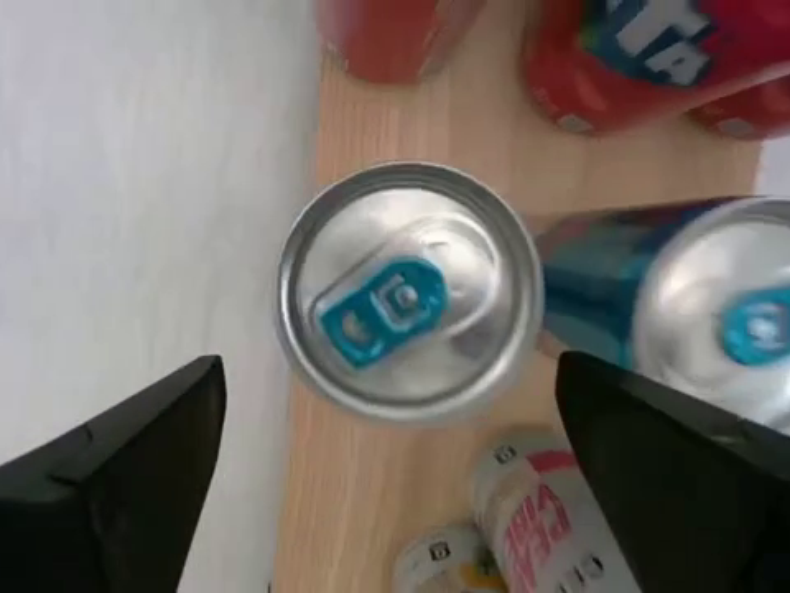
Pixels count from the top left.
If the red can at (632, 60) were slid sideways to the farther side edge of the photo, which edge would it reach, left or right? Return JSON.
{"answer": "left"}
Nudging the white can at (537, 513) sideways with fingers on its left side in the camera's view: toward the gripper or away from the gripper? Return JSON.
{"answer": "away from the gripper"}
If the camera turned away from the white can at (537, 513) by mistake, from which edge of the view would the white can at (537, 513) leave, left or right? Return JSON.
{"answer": "right"}
Suppose a radar at the camera lens pinged once. Would the echo off the blue-tab can at (706, 290) arrive before the echo off the white can at (537, 513)? Return JSON.
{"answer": "yes"}
With the camera's leftward direction counted as positive, is the sideways correction the gripper needs to line up with the red can at (632, 60) positive or negative? Return JSON.
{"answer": "negative"}
